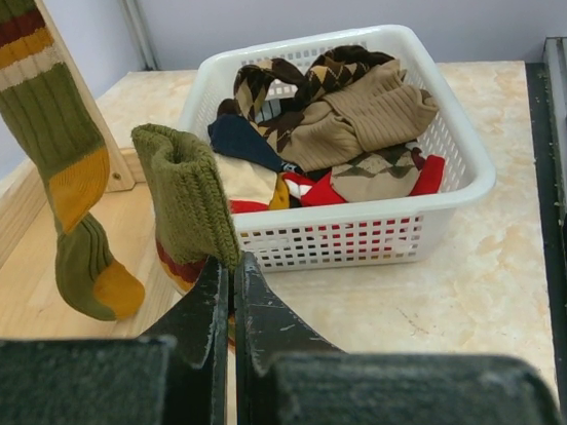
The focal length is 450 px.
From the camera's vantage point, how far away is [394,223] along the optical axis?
0.348m

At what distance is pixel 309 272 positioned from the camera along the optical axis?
41.9 cm

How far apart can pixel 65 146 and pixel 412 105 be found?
0.321 metres

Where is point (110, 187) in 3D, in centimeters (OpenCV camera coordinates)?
(-22.2, -3.2, 54.8)

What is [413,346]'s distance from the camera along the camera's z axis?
351 millimetres

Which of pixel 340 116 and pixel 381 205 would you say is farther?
pixel 340 116

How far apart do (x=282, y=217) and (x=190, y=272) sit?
18.9 centimetres

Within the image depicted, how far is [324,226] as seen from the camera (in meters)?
0.350

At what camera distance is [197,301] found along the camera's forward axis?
0.322 feet

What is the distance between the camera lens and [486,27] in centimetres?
71.2

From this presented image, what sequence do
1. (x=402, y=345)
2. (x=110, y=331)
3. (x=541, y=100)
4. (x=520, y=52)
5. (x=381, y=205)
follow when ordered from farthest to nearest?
1. (x=520, y=52)
2. (x=541, y=100)
3. (x=110, y=331)
4. (x=402, y=345)
5. (x=381, y=205)

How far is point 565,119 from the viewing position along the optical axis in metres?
0.540

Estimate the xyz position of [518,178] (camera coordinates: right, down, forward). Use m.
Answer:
(0.238, -0.035, 0.480)

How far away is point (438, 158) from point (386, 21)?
0.442 metres

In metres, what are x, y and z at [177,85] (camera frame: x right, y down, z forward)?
(-0.196, -0.233, 0.797)

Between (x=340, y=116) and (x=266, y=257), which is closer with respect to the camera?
(x=266, y=257)

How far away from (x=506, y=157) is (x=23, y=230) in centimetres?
56.6

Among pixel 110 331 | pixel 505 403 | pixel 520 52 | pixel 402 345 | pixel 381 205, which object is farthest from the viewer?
pixel 520 52

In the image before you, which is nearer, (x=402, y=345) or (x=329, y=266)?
(x=402, y=345)

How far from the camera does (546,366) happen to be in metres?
0.329

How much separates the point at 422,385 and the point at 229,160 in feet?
1.352

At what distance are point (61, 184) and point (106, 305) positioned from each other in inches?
4.90

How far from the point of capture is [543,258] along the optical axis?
0.401 meters
